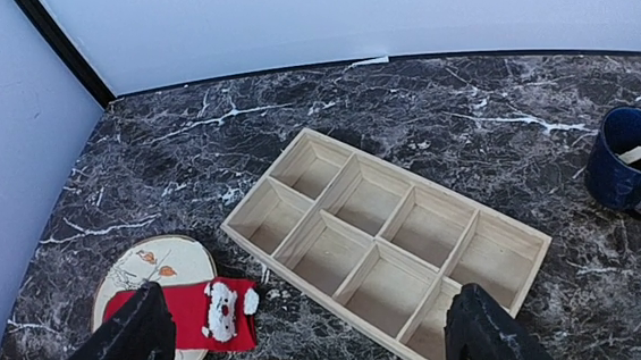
(1) From the tips of the fingers, how far forward along the approach axis is the dark blue mug located at (616, 184)? I need it in centimeters. Leave out the unit.
Solution: 20.3
(2) In the left-right direction, how far is the round beige plate located at (170, 260) from the fingers? I need it in centimeters. Leave out the unit. Use signs: + is right.
Solution: -17.7
(3) How far must you still advance to be level with the round beige plate located at (170, 260)? I need it in centimeters. Leave out the unit.
Solution: 27.2
(4) Work out how far left or right the dark blue mug located at (616, 184) is from the claw. I need it in centimeters. Leave out the unit. Use signs: + is right.
Solution: 31.6
